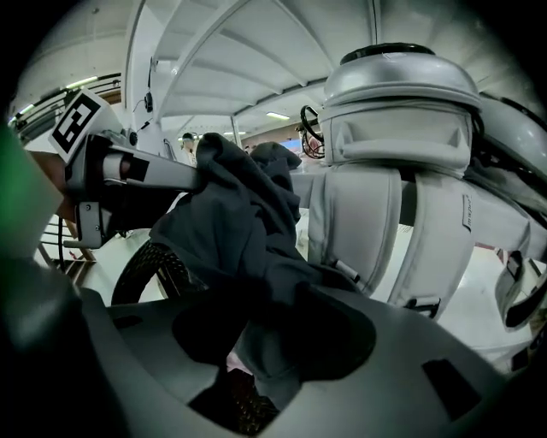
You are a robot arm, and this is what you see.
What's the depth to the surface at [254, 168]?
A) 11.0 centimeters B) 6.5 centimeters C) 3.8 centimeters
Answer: A)
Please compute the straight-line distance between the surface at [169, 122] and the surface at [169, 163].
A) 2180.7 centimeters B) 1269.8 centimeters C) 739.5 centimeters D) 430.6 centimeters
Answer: D)
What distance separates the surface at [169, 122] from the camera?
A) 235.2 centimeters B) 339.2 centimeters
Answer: A)
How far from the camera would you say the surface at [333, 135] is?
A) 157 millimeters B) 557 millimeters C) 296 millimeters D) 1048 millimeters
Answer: A)
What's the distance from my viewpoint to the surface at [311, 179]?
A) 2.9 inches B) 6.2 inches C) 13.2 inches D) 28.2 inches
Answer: B)
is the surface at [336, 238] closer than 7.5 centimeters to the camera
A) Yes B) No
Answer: B)
